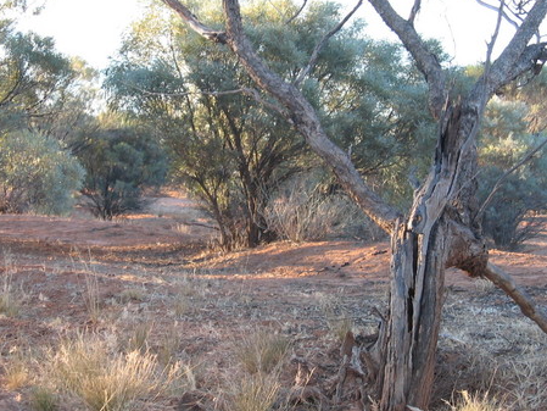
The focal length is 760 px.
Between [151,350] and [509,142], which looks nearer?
[151,350]

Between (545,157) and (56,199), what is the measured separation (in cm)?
1396

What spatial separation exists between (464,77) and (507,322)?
9.25 meters

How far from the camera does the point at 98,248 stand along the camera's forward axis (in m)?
15.5

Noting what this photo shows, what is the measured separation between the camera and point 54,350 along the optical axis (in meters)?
5.56

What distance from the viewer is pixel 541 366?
553cm

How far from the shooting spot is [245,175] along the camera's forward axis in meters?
15.2

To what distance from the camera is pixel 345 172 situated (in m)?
5.27

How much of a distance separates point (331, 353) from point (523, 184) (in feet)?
43.1

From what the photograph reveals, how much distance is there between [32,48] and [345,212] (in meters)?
9.85

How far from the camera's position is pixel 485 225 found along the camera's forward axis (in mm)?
15991

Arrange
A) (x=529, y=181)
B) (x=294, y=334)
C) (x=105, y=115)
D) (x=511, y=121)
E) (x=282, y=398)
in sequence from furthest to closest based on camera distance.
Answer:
(x=105, y=115)
(x=511, y=121)
(x=529, y=181)
(x=294, y=334)
(x=282, y=398)

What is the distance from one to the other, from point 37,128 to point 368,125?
16.9 m

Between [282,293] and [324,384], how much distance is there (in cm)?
388

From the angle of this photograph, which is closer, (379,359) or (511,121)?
(379,359)

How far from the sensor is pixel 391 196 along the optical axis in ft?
52.4

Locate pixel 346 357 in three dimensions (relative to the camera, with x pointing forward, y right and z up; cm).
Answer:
(519, 50, -104)

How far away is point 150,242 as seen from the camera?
690 inches

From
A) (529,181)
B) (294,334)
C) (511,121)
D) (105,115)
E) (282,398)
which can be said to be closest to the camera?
(282,398)

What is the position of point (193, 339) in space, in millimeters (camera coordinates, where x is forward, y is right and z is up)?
(6190, -657, -1093)

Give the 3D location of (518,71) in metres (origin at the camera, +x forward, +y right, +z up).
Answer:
(5.76, 1.86, 1.02)

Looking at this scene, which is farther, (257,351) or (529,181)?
(529,181)

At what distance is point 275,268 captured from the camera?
40.9ft
